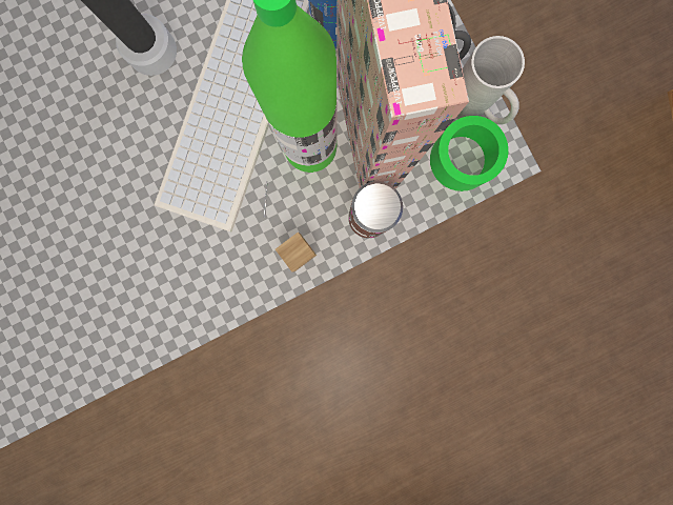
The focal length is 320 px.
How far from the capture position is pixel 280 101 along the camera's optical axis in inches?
11.64

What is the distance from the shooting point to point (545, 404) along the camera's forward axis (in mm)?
1375

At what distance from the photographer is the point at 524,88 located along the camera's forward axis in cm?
139.7

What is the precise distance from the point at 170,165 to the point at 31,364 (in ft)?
1.31

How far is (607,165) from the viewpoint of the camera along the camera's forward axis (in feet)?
4.56

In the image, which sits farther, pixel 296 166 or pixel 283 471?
pixel 283 471

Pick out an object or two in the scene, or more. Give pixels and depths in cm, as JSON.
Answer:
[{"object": "mug", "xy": [493, 69], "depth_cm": 48.6}, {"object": "bottle", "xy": [293, 81], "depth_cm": 27.9}, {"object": "keyboard", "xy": [218, 129], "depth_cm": 51.6}]

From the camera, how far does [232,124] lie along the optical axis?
517 millimetres

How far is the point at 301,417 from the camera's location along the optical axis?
1378 mm

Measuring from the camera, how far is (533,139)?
1.39m

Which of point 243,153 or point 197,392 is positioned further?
point 197,392

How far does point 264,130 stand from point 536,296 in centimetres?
135.5

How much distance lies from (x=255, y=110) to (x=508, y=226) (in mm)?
1236

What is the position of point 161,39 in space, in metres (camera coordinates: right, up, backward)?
(-0.272, 0.330, -0.501)

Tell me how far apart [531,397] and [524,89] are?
1.32 meters

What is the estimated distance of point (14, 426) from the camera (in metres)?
0.53

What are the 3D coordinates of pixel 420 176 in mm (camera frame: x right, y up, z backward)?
(137, 125, -531)

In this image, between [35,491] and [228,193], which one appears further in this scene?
[35,491]
